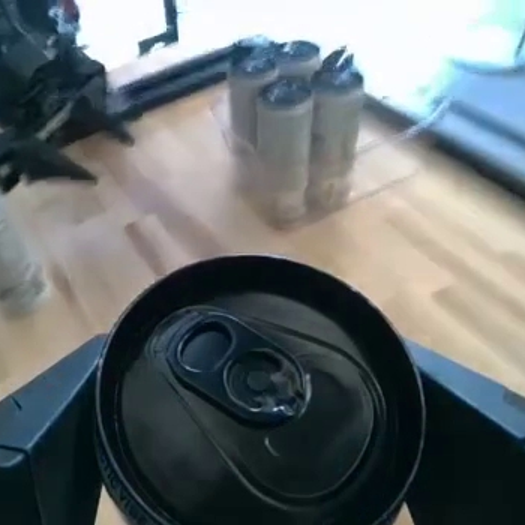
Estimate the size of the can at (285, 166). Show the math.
True span ≈ 16.3 cm
Edges: (285, 77), (285, 222)
Span in the image = 222 - 77 = 145 px
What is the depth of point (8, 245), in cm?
48.6
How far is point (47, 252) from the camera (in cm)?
60.4
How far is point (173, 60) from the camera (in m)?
0.877
